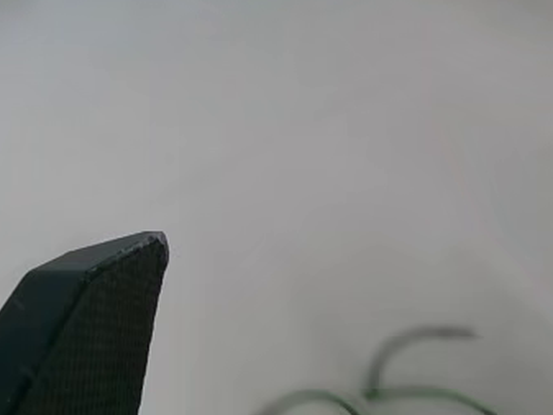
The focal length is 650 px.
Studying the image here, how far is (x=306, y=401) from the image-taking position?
214mm

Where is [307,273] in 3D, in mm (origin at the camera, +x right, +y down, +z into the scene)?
(12, 25, 248)

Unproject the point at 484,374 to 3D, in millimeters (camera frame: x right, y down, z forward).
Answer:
(70, 56, 211)

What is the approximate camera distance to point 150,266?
95mm

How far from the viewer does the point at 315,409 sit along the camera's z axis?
21.2 centimetres

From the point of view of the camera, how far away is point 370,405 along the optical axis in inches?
8.29

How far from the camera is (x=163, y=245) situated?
3.98 inches

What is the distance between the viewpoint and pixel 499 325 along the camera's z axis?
0.223 meters

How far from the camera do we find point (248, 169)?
11.49 inches

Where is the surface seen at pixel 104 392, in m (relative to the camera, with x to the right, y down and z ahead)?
(-0.020, 0.021, 0.076)

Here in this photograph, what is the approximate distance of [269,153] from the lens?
29.7 cm

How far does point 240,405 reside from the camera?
0.708ft

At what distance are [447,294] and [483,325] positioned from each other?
0.018 m
